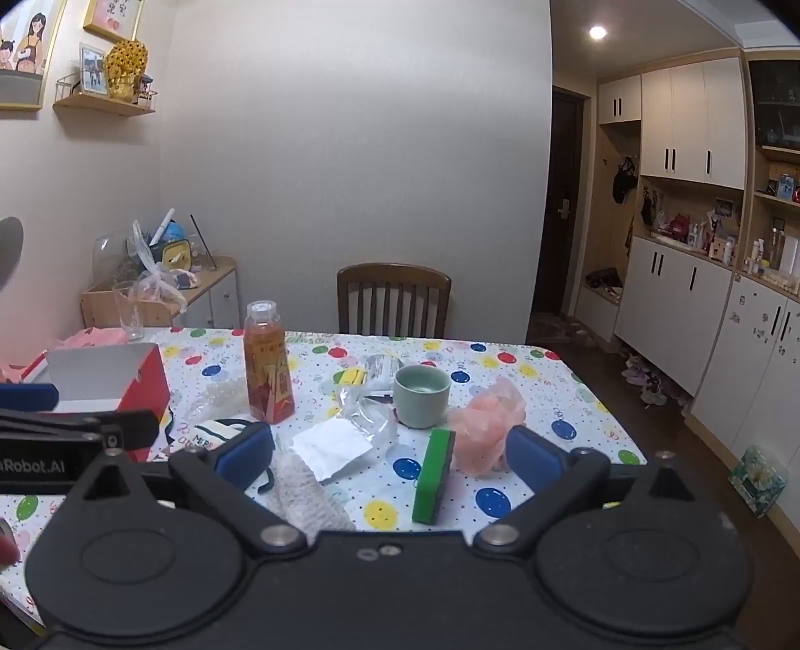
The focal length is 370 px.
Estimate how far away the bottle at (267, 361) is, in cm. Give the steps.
Real size ≈ 6.5 cm
Opposite edges: (245, 365), (287, 359)
Apparent size = √((287 − 245)² + (365 − 359)²) = 42 px
Distance from the camera = focal length × real size ÷ apparent size = 370 × 6.5 ÷ 42 = 57.3 cm
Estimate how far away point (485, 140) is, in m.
1.32
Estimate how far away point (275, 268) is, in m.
1.48
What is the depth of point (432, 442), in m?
0.45
